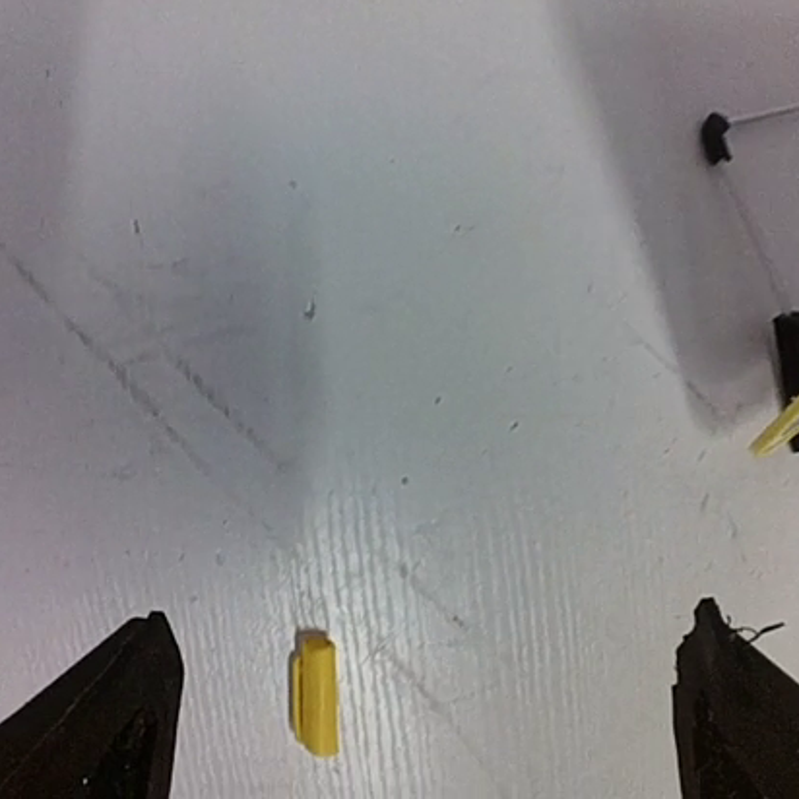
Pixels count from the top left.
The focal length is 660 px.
* **fingertip distance (the yellow marker cap):** 13.2 cm
